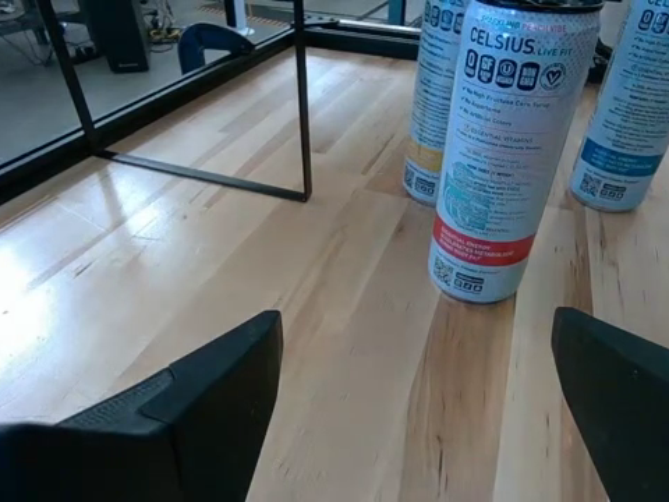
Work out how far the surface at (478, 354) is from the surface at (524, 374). 2.4 centimeters
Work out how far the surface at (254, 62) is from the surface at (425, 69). 37.5 centimeters
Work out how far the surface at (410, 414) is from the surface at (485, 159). 12.3 centimeters
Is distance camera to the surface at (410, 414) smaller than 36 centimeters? yep
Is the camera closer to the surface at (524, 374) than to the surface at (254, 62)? yep
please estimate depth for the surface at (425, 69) 29.1 centimeters
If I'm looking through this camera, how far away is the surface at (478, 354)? 23.0 centimeters
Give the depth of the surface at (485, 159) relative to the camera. 20.3 centimeters
